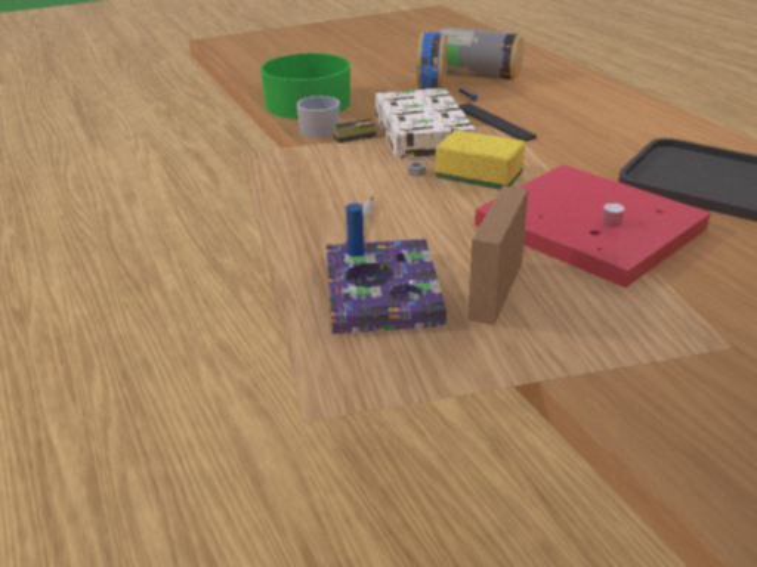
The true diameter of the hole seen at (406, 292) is 2.7 cm.
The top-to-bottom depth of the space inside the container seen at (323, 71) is 5.2 cm.
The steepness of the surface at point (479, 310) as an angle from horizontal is 90 degrees.
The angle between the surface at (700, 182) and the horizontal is 0 degrees.
